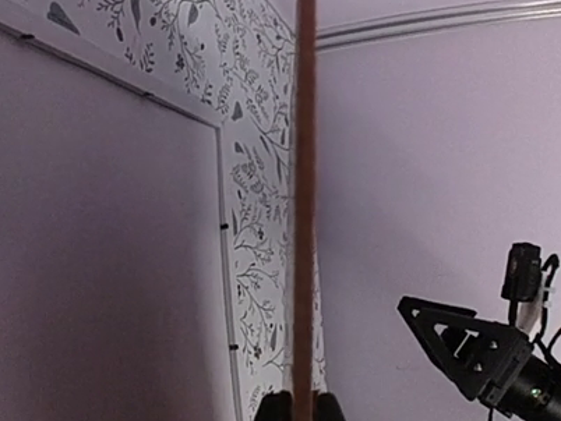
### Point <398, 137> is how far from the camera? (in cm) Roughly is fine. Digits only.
76

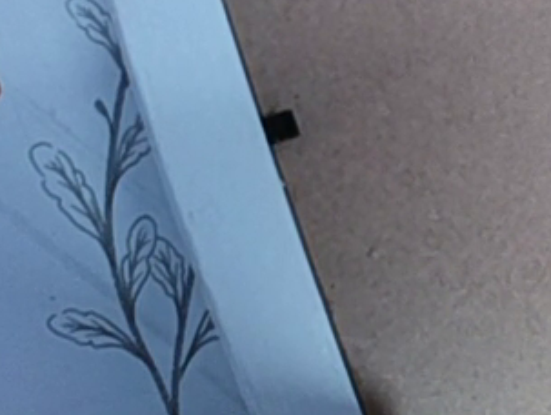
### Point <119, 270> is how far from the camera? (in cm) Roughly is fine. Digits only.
10

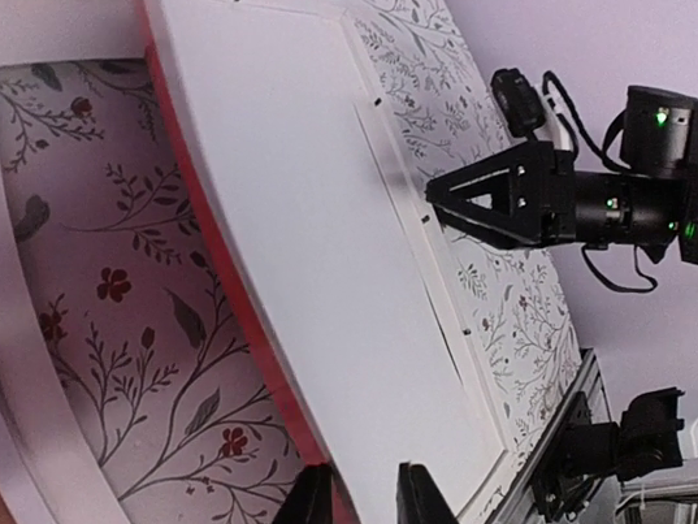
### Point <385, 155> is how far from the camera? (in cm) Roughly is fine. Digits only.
35

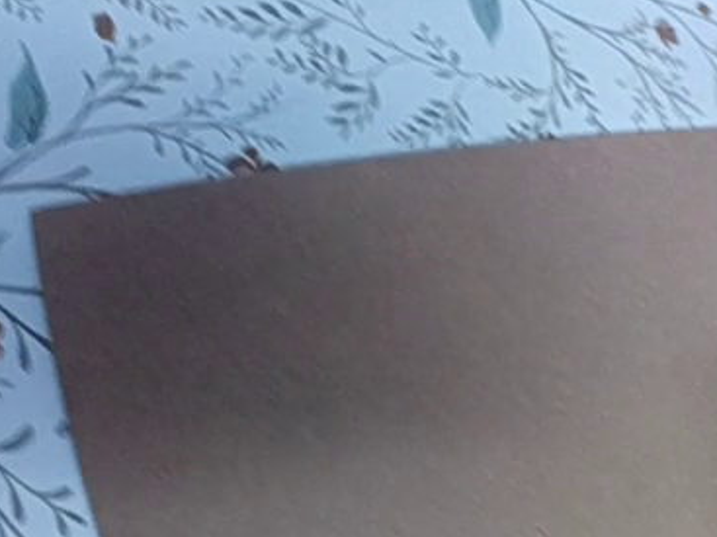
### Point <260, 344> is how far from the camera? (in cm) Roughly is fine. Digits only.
18

